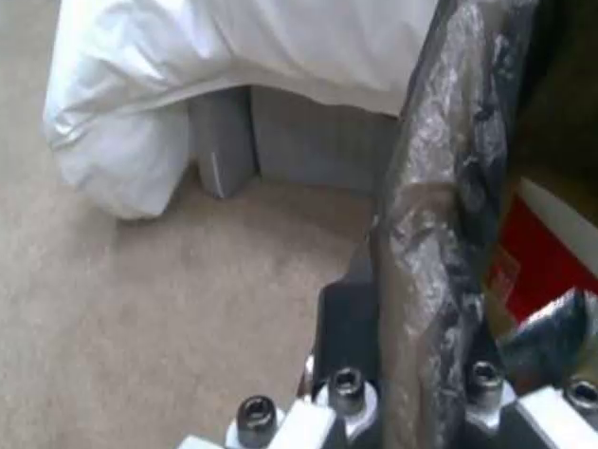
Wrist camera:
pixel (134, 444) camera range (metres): 0.621
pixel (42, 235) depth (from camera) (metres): 0.857
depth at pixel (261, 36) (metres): 0.663
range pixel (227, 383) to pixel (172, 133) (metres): 0.339
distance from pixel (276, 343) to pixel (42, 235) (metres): 0.459
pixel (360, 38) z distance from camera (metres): 0.584
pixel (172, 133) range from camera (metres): 0.811
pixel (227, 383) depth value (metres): 0.663
